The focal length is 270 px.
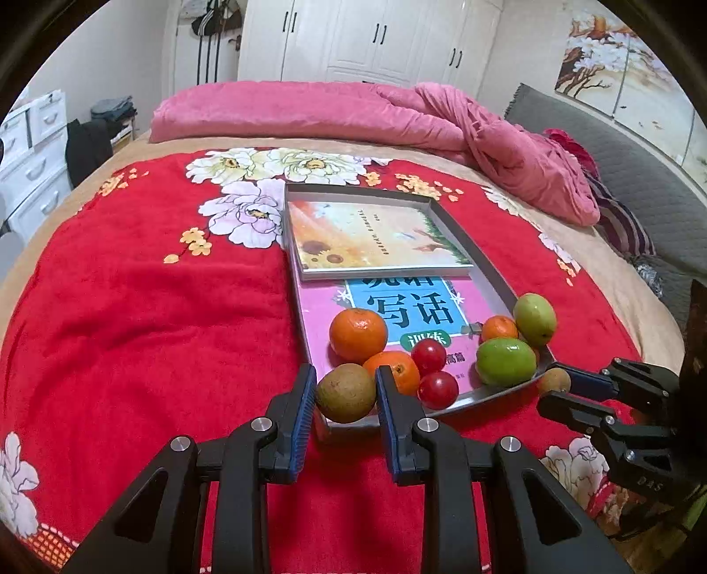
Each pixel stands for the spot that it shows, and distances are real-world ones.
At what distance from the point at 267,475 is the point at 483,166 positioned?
85.6 centimetres

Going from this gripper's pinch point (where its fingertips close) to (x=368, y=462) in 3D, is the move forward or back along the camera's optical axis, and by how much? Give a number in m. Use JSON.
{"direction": "forward", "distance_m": 0.023}

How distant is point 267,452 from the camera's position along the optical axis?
6.9 cm

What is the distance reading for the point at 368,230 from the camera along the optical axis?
313 millimetres

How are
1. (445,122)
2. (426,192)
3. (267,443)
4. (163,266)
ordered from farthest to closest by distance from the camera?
(445,122) > (426,192) > (163,266) > (267,443)

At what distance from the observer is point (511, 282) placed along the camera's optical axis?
316mm

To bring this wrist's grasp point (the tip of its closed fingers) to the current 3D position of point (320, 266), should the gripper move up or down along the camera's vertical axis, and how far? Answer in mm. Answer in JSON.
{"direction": "up", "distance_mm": 68}

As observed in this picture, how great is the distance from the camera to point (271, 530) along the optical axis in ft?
0.363

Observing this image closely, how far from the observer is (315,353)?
0.199 m

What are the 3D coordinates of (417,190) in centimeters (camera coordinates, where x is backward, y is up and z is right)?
(-43.2, 19.4, 12.0)

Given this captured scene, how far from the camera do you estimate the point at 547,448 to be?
0.561ft

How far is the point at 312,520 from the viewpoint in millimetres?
120

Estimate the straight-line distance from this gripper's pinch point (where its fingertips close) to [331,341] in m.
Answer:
0.058

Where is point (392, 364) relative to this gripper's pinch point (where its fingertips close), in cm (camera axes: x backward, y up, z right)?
(-2.9, -0.3, 2.6)

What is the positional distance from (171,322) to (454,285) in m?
0.285

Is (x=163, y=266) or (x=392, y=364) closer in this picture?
(x=392, y=364)

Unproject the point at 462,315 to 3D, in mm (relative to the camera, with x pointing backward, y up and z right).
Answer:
(-259, -13, 116)

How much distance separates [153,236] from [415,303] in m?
0.286

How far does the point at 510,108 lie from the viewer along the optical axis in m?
1.482

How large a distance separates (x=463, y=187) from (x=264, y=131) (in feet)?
1.563

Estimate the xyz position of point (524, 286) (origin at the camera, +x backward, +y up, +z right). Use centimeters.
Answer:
(-32.1, 2.3, 24.4)

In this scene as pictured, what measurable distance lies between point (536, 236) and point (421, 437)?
511mm

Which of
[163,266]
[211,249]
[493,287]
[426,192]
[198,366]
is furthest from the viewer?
[426,192]

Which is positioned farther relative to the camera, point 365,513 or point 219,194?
point 219,194

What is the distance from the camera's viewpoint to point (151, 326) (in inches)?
7.29

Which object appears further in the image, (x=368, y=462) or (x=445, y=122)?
(x=445, y=122)
